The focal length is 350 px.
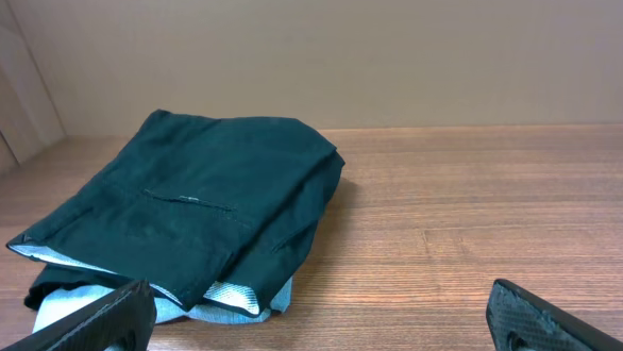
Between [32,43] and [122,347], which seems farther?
[32,43]

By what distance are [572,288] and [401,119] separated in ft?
1.232

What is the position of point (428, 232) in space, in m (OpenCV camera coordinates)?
(0.127, 0.062, 0.369)

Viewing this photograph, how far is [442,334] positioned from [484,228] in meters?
0.148

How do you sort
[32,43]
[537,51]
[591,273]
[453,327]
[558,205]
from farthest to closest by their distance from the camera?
[32,43] > [537,51] > [558,205] > [591,273] > [453,327]

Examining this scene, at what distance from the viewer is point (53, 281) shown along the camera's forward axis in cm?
29.1

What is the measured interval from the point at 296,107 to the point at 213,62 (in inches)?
6.17

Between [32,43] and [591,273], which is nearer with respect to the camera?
[591,273]

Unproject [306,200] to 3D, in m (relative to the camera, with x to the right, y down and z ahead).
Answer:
(-0.004, 0.024, 0.333)

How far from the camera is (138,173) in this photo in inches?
15.06

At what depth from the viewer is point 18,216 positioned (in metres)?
0.457

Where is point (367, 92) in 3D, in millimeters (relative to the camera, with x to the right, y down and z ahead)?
(95, -142, 583)

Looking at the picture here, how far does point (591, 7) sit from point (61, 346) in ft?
2.241

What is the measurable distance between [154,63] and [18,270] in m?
0.366

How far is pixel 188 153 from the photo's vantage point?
0.413 meters

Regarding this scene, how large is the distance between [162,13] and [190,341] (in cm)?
49.1

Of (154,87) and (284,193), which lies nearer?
(284,193)

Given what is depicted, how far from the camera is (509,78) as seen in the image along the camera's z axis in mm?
549

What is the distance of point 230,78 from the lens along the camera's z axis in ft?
1.939

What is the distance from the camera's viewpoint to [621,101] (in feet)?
1.814

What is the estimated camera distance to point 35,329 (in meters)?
0.288

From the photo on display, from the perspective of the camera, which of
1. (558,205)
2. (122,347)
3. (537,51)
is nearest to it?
(122,347)

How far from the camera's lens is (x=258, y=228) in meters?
0.292
